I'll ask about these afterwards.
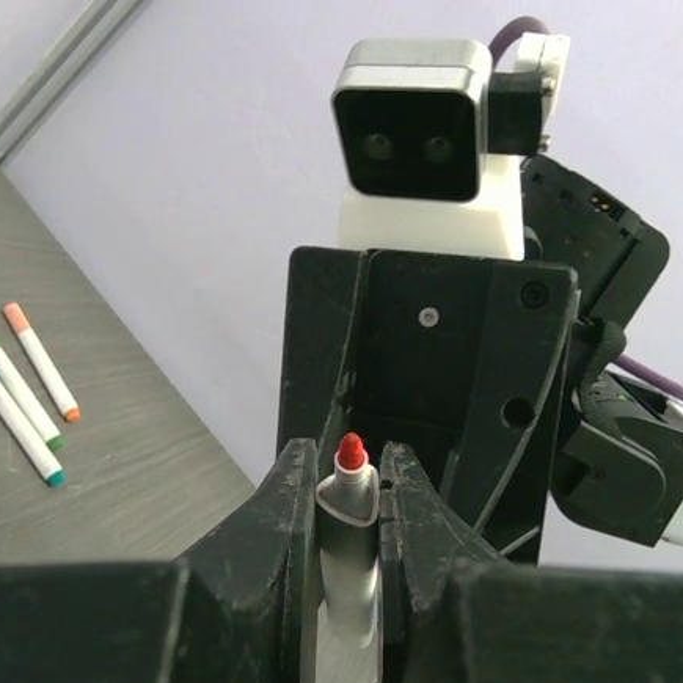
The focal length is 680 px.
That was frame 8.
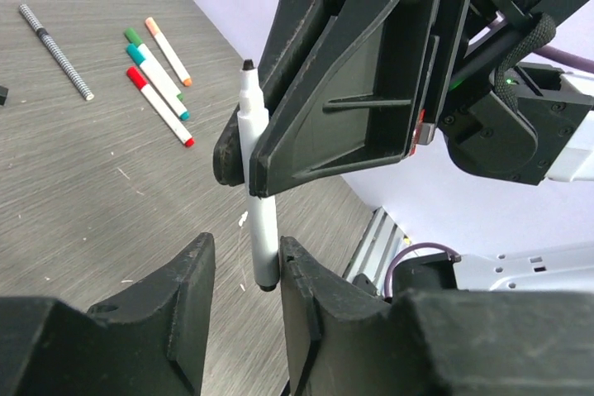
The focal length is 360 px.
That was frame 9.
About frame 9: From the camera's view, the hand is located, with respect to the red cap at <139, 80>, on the right.
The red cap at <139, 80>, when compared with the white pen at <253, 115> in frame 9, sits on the left.
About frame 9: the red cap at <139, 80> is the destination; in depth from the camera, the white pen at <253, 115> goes farther
